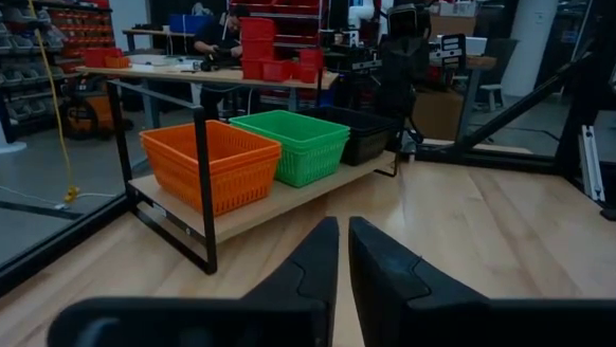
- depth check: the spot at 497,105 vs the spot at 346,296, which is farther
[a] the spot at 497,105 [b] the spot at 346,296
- [a]
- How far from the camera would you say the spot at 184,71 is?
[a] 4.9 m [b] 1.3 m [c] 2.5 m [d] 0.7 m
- [c]
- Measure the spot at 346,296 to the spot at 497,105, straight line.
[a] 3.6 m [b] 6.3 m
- [a]
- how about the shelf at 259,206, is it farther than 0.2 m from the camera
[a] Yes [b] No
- [a]
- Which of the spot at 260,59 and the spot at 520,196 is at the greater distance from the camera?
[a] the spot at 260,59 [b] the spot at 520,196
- [a]
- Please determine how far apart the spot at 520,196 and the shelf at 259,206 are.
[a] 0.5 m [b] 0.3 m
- [a]
